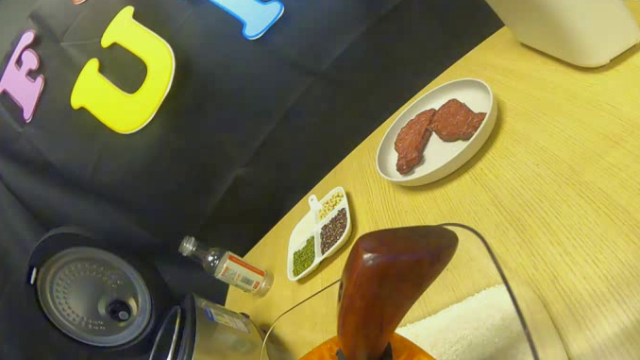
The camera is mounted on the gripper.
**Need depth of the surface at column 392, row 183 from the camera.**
42.9 cm.

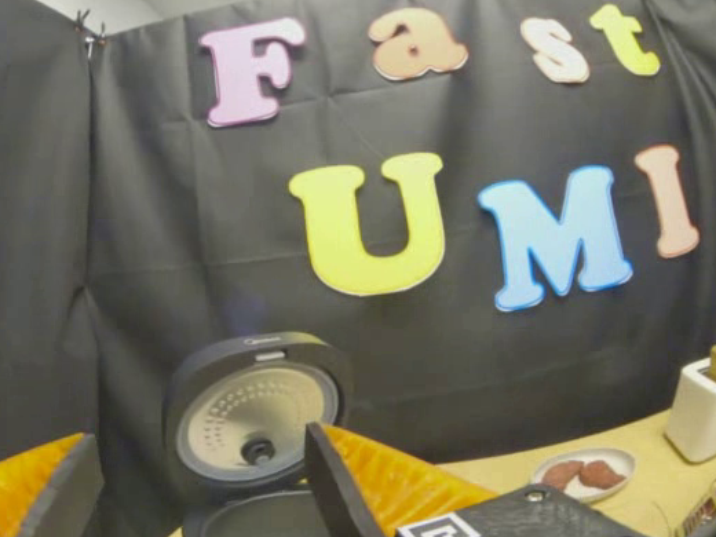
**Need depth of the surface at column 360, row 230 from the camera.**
102.6 cm.

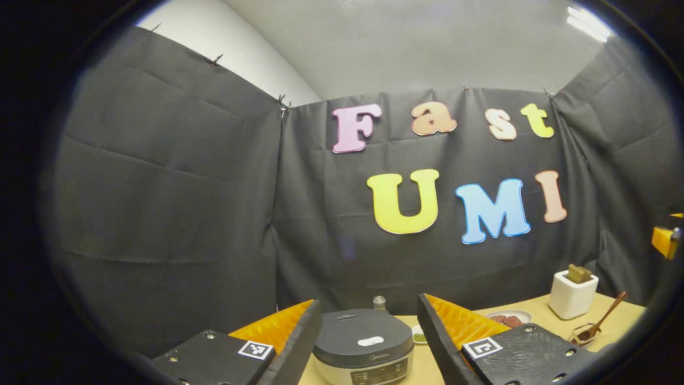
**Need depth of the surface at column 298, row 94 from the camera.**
296.5 cm.

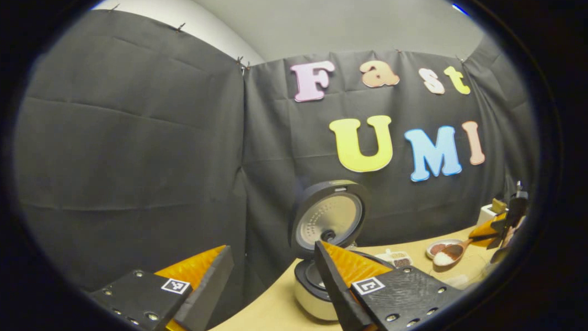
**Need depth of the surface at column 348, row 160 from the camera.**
94.5 cm.

